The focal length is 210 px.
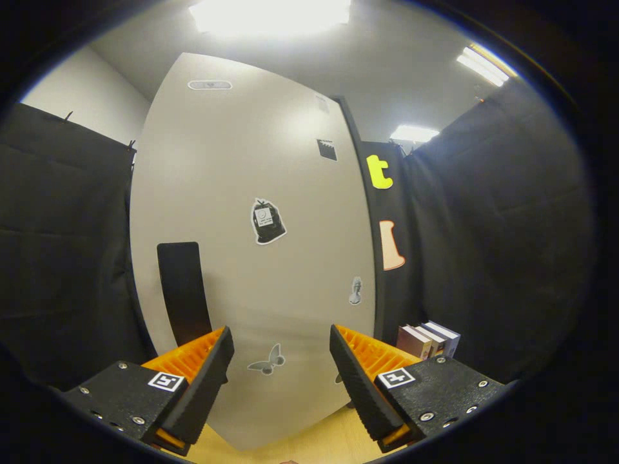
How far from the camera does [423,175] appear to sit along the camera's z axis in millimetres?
1055

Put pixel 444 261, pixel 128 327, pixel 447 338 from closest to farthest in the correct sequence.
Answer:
pixel 447 338 < pixel 128 327 < pixel 444 261

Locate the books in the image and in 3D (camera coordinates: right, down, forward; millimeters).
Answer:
[427,339], at (290, 283, 379)

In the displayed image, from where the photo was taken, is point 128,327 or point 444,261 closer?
point 128,327

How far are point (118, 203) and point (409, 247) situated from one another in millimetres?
1536

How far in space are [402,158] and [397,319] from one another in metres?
1.058

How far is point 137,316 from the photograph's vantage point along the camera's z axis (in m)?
0.666

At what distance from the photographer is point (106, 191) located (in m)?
0.653

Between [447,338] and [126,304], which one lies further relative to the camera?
[126,304]

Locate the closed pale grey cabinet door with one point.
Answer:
(251,193)

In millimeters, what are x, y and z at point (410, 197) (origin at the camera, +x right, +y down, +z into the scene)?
(578, -226, 1095)

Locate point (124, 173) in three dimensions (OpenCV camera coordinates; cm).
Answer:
(-100.1, -39.9, 78.4)

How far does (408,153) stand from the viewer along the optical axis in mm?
1178

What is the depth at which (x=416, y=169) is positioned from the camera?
3.583ft

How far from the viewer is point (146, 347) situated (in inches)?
24.81

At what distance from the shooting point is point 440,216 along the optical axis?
95.7 centimetres

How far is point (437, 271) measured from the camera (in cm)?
90.7

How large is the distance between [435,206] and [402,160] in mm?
400

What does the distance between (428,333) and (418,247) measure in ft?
2.205
